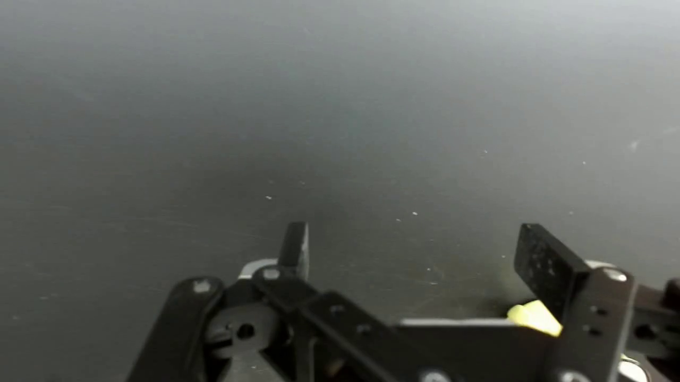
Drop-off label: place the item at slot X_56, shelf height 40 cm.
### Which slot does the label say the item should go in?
The item should go in slot X_56.

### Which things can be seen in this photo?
A black two-jawed gripper, a dark grey surface with small pale specks, and a partly hidden yellow object.

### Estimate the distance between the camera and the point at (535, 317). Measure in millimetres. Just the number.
362

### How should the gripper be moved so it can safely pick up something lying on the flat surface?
Lower it slowly with the jaws open, and close them gently once the item is between them.

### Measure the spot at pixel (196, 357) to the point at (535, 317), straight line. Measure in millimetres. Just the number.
358

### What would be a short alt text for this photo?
Open black gripper over a dark grey surface

